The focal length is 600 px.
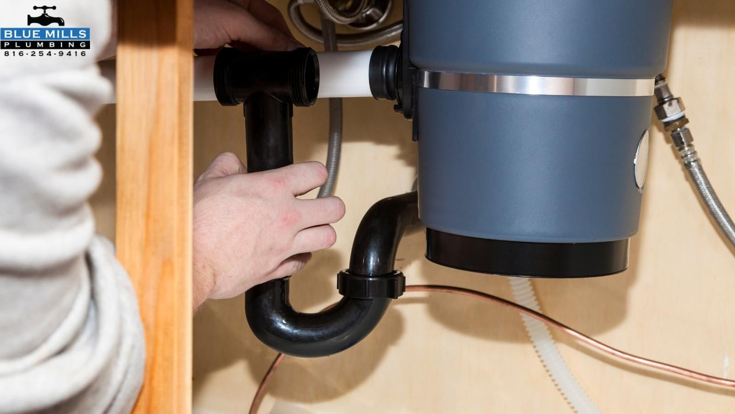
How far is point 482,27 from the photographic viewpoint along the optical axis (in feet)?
1.42

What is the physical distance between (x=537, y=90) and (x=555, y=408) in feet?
1.68

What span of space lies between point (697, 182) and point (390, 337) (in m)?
0.44

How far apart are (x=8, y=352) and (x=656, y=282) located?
2.25ft

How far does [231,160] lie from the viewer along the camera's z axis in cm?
64

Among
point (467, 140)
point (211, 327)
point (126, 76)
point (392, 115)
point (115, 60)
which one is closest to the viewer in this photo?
point (126, 76)

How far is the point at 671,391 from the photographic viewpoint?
2.40ft

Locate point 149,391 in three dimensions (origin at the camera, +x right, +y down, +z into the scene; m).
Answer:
(-0.13, 0.11, 0.36)

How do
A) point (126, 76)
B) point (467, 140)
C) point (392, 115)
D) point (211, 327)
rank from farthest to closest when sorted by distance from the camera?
point (211, 327) > point (392, 115) > point (467, 140) > point (126, 76)

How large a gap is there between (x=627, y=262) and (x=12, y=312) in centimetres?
46

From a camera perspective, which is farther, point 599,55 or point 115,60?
point 115,60

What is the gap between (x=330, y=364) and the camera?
2.94ft

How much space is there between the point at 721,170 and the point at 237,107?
65 centimetres

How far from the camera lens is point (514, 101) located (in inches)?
17.4

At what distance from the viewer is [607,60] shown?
43 cm

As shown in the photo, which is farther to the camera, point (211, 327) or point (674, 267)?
point (211, 327)

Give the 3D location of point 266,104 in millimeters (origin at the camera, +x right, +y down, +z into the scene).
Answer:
(-99, -101, 587)

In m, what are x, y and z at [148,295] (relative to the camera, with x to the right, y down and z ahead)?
(-0.14, 0.05, 0.37)

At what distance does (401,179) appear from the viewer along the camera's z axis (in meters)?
0.81

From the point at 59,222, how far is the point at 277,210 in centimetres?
30

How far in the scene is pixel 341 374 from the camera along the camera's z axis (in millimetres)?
894

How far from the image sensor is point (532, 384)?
0.80 m

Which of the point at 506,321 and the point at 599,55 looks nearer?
the point at 599,55
